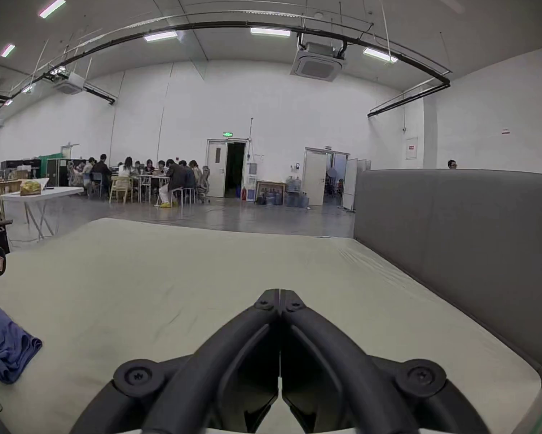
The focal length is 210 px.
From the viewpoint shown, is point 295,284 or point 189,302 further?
point 295,284

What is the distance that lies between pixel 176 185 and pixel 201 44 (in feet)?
16.90

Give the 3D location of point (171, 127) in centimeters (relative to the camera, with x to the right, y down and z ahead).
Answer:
(-377.2, -331.8, 666.1)

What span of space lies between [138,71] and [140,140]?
317.4 centimetres

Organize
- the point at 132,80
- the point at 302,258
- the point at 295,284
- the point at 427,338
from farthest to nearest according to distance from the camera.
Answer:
the point at 132,80, the point at 302,258, the point at 295,284, the point at 427,338

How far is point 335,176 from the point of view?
8.04 m

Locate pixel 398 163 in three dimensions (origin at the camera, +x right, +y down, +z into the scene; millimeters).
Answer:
(5334, -2181, 7311)

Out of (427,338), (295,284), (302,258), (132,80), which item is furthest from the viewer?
(132,80)

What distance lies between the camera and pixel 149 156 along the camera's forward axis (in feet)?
22.26

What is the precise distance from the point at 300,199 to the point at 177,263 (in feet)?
19.73

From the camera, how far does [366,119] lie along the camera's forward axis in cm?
696.7

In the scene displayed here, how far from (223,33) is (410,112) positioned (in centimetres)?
766.4

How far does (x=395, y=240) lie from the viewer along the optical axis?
946 mm

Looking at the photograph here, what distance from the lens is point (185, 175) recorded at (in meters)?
4.82

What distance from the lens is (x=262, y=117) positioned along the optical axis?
6.84 meters

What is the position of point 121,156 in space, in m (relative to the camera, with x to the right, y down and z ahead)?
(-6.043, -2.337, 6.638)

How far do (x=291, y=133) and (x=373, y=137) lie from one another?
3.33 m

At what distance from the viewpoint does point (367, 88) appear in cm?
670.2

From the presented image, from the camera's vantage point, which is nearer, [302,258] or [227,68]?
[302,258]

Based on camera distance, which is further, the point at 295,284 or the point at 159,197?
the point at 159,197

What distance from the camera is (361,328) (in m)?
0.49

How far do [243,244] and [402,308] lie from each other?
0.85 m

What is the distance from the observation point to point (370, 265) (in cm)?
94.9
